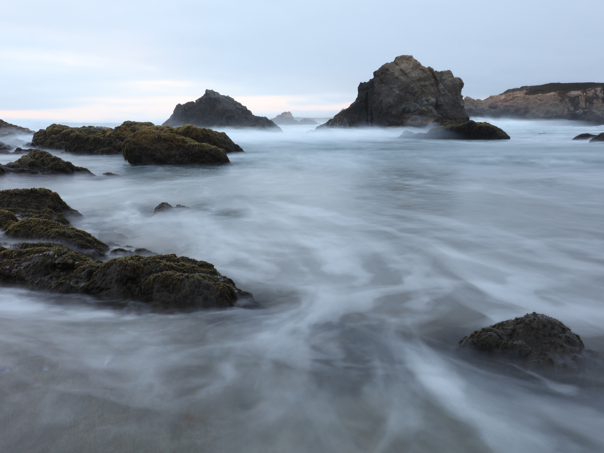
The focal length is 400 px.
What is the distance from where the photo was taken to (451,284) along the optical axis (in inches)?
152

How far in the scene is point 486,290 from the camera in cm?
373

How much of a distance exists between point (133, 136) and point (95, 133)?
20.3ft

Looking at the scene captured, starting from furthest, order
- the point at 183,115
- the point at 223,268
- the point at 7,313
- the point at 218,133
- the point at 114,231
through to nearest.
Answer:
the point at 183,115, the point at 218,133, the point at 114,231, the point at 223,268, the point at 7,313

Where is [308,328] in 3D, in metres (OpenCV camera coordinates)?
(0.05, 0.76, 2.97)

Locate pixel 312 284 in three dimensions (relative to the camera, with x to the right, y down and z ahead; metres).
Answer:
(0.10, 0.56, 3.86)

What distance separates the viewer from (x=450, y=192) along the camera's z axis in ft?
29.8

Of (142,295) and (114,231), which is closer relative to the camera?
(142,295)

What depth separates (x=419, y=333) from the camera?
295 centimetres

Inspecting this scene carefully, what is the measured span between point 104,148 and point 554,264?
16377mm

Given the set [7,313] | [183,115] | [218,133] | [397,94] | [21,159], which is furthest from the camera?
[183,115]

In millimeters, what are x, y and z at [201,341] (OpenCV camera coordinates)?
(-663, 757, 2604)

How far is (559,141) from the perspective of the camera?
24953 millimetres

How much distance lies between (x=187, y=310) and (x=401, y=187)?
790cm

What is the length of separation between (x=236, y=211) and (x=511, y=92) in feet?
289

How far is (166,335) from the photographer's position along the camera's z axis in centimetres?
258

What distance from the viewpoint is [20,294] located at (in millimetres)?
2941

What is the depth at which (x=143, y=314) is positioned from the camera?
2802 millimetres

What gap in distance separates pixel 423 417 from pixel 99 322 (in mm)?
2128

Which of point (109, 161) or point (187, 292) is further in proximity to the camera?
point (109, 161)

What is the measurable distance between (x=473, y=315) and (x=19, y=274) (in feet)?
11.9

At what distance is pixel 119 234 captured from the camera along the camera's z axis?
4973 mm
